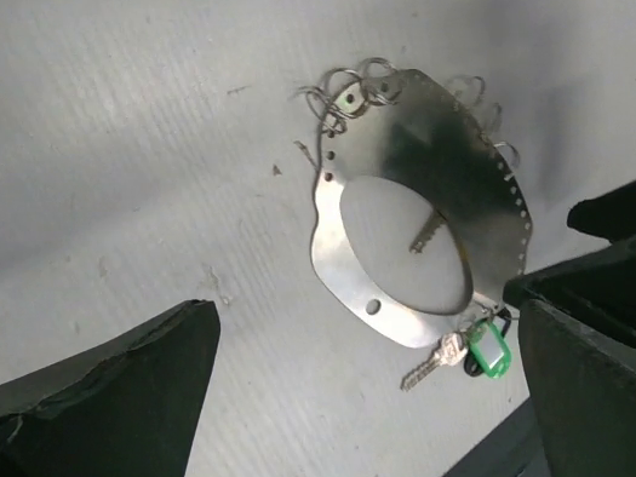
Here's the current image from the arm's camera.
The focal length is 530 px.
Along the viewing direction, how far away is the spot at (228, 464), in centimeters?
Roughly 26.1 cm
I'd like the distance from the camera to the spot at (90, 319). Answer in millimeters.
Roughly 218 mm
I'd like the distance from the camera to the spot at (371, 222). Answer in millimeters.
Roughly 281 mm
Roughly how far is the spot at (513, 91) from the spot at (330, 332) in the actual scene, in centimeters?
Roughly 18.7 cm
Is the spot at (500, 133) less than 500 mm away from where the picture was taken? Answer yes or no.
Yes
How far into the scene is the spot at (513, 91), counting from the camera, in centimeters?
Roughly 31.9 cm
